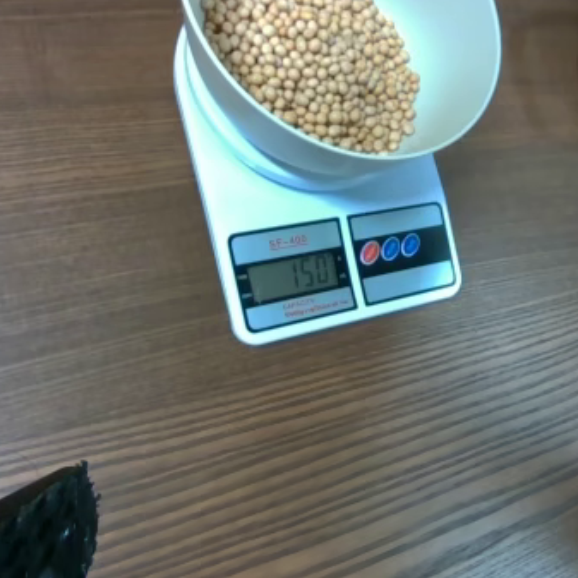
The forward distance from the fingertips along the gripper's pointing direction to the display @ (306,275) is two hundred twenty-four millimetres.
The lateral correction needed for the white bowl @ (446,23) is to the right.
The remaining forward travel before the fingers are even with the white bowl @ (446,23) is two hundred eighty-eight millimetres.
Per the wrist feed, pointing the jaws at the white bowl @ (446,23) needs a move up.
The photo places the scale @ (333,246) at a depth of three hundred twenty-seven millimetres.
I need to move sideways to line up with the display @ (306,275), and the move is thirty-five millimetres to the left.
